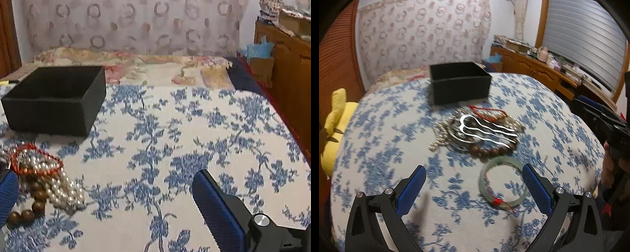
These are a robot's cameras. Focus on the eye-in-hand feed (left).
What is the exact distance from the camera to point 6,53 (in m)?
1.175

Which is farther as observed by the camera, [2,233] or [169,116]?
[169,116]

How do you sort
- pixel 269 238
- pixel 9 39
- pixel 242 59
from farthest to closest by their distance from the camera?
pixel 242 59, pixel 9 39, pixel 269 238

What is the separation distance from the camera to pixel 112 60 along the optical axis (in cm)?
138.4

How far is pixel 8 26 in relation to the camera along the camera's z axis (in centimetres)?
113.8

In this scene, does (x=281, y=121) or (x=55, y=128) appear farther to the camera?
(x=281, y=121)

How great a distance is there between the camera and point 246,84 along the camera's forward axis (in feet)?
3.776

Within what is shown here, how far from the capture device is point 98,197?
0.216 metres

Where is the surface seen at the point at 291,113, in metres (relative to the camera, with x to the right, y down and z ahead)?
(1.026, -0.072, 1.475)

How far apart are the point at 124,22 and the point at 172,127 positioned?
1947 millimetres

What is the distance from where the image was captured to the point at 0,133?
286 mm

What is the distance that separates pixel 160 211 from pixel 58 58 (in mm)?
1368

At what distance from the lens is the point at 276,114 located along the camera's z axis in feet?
1.179

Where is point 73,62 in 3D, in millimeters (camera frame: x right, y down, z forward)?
(-512, -403, 1323)

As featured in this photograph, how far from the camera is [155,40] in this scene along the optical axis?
82.02 inches

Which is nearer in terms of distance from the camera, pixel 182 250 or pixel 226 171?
pixel 182 250

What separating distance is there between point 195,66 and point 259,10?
50.97 inches

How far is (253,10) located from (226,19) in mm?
339

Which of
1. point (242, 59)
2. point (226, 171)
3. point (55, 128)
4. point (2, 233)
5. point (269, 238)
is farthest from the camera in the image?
point (242, 59)

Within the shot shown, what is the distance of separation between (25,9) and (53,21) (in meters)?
0.358

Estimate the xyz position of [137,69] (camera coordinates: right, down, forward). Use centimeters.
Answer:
(-10.0, -32.7, 127.8)

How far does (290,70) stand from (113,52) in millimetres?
1333

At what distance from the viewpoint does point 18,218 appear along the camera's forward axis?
17.1cm
